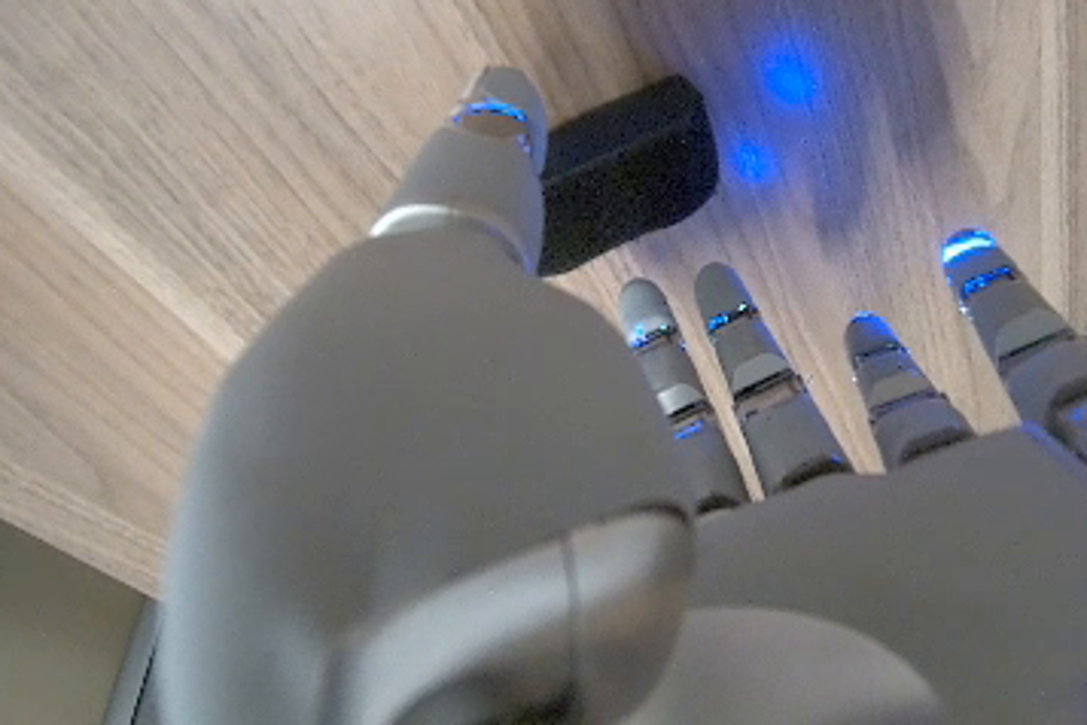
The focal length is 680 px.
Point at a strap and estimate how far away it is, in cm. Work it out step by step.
Pixel: (619, 169)
Opposite edges: (587, 110), (643, 235)
Size in pixels = sqrt((643 - 587)^2 + (235 - 110)^2) = 137 px
True size ≈ 3.6 cm
Distance from the camera = focal length * true size / size in pixels = 680 * 3.6 / 137 = 17.9 cm
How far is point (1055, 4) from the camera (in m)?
0.212
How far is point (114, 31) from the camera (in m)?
0.161
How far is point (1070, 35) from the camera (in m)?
0.219
